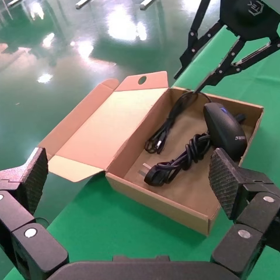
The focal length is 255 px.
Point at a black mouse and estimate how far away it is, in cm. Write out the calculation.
Location: (223, 128)
Edges: (210, 135), (240, 125)
Span in pixels = √((240 − 210)² + (135 − 125)²) = 32 px
True span ≈ 4.9 cm
Distance from the camera = focal length × true span / span in pixels = 255 × 4.9 / 32 = 39.0 cm
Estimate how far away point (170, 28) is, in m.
2.378
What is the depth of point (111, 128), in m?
0.540
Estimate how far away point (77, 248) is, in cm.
40.3
